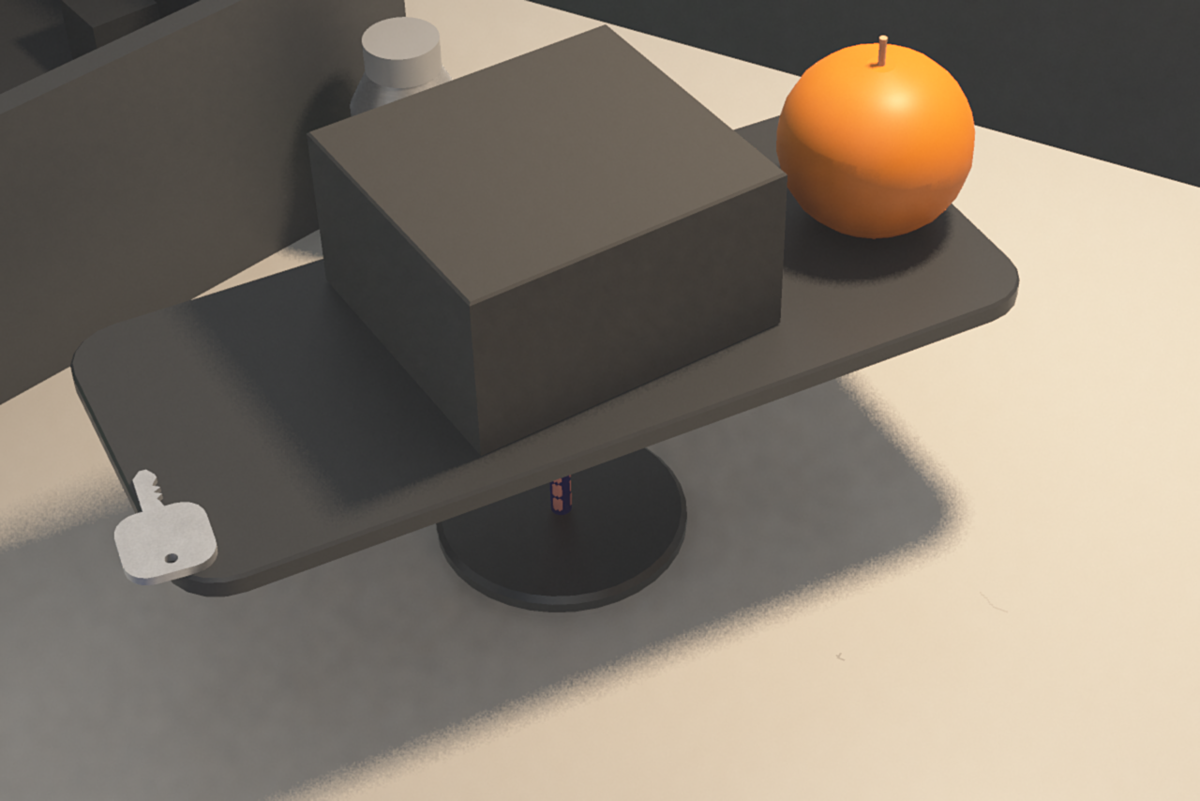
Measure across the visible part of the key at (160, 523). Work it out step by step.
Physical size ≈ 2.7 cm
Opposite edges: (114, 538), (203, 511)
Size in pixels = √((203 - 114)² + (538 - 511)²) = 93 px
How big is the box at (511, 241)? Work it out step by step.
Physical size ≈ 13.9 cm
Opposite edges: (354, 312), (744, 138)
Size in pixels = √((744 - 354)² + (312 - 138)²) = 427 px
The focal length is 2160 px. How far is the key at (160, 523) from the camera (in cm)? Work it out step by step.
Depth = focal length × physical size / size in pixels = 2160 × 2.7 / 93 = 62.7 cm
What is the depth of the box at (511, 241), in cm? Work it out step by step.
Depth = focal length × physical size / size in pixels = 2160 × 13.9 / 427 = 70.3 cm
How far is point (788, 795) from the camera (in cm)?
68.2
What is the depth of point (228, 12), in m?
0.811
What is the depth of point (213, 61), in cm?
81.8
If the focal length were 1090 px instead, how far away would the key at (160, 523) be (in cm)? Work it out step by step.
Depth = focal length × physical size / size in pixels = 1090 × 2.7 / 93 = 31.6 cm
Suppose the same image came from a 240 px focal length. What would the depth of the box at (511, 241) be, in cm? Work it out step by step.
Depth = focal length × physical size / size in pixels = 240 × 13.9 / 427 = 7.8 cm
